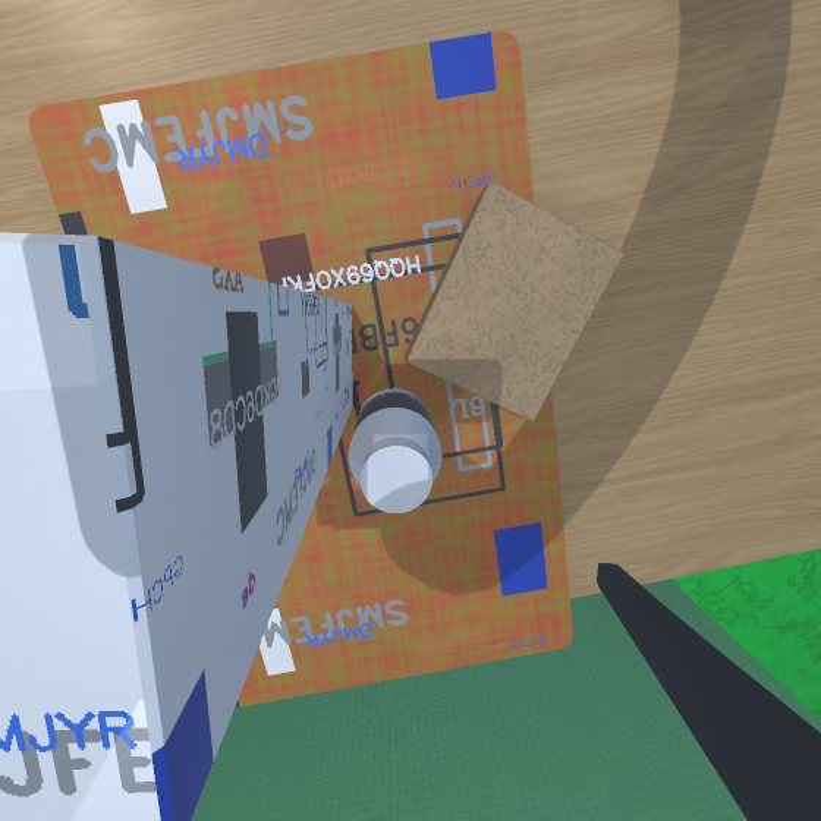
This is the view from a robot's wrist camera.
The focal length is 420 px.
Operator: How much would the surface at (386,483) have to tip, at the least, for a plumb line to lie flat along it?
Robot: 90°
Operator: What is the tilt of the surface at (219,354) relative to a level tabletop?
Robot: 90°
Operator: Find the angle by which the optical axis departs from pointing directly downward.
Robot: 13°
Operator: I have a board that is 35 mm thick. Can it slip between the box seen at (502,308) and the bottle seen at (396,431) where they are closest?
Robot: no
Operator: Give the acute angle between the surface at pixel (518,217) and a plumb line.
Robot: 90°
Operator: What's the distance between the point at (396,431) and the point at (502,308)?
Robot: 89 mm
